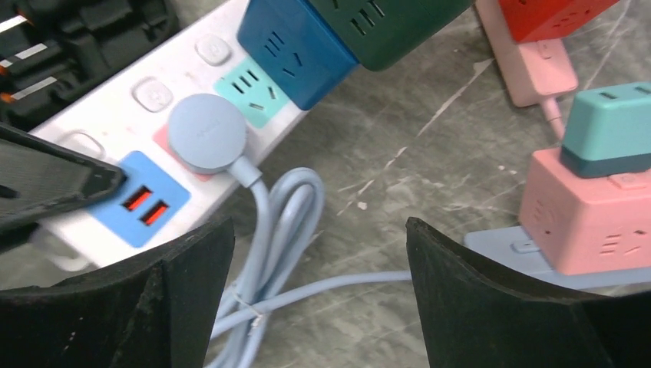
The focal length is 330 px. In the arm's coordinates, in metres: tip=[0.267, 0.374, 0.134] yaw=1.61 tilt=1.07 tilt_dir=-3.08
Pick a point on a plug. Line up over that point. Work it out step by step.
Plug: pixel (606, 147)
Going straight down, the gripper lands at: (329, 235)
Gap right in the picture: about 0.158 m
Gap up in the picture: about 0.044 m
Picture right, in the arm's axes = (cos(yaw), sin(yaw)) = (cos(1.61), sin(1.61)) = (-0.039, 0.999)
Picture up, in the arm's axes = (-sin(yaw), cos(yaw)) = (-0.999, -0.039)
Move = gap right * picture right + gap up * picture up = 0.158 * (-0.039, 0.999) + 0.044 * (-0.999, -0.039) = (-0.050, 0.156) m
Target = tip + move = (0.267, 0.374) + (-0.050, 0.156) = (0.217, 0.530) m
Length of the move = sqrt((-0.050)^2 + 0.156^2) = 0.164 m
Lined up before the move (within 0.02 m)? 0.164 >= 0.02, so no
